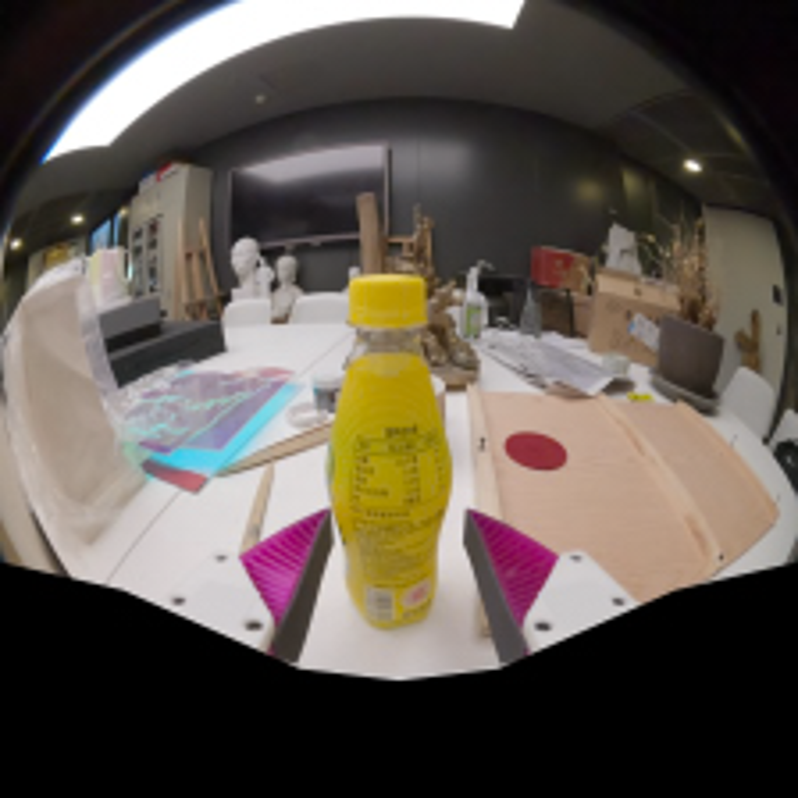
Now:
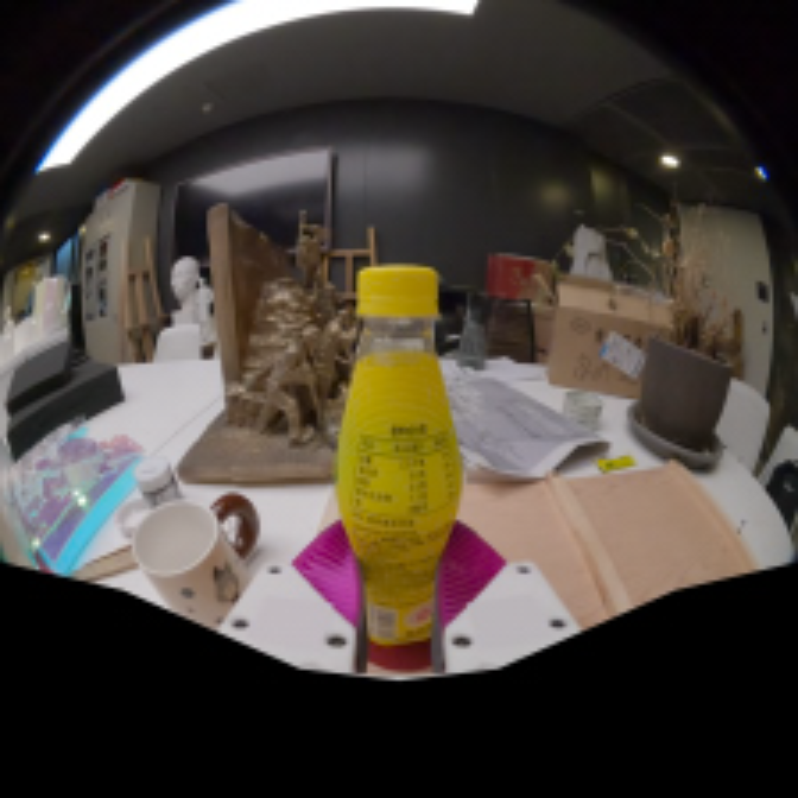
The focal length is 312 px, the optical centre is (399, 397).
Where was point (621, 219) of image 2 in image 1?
[650, 216]
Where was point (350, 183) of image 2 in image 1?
[404, 175]
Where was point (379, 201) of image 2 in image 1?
[432, 193]
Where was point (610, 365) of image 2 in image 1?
[637, 339]
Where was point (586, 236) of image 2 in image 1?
[618, 235]
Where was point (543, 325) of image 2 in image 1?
[581, 312]
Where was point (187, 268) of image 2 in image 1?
[247, 248]
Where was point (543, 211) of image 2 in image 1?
[580, 208]
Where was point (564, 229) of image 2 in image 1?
[601, 227]
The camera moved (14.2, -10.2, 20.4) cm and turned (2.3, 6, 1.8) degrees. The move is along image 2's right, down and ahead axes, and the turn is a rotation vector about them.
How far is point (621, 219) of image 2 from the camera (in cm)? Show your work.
Same point in image 1: (650, 216)
Lens distortion: too large to triangulate
Depth: about 204.1 cm
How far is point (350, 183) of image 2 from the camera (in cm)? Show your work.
Same point in image 1: (404, 175)
Lens distortion: too large to triangulate
Depth: about 196.8 cm
